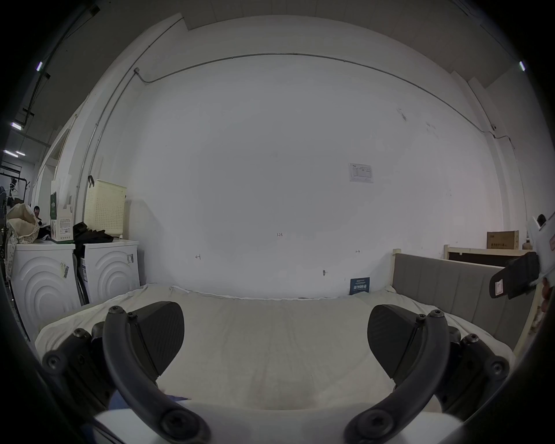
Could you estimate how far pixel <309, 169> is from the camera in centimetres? 123 cm
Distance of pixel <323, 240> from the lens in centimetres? 120 cm
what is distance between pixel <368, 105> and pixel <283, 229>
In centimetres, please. 158 cm
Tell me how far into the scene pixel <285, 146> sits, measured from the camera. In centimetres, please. 124 cm
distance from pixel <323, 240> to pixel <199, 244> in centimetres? 96 cm
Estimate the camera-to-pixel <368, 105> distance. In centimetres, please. 127 cm
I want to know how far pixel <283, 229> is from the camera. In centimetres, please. 121 cm
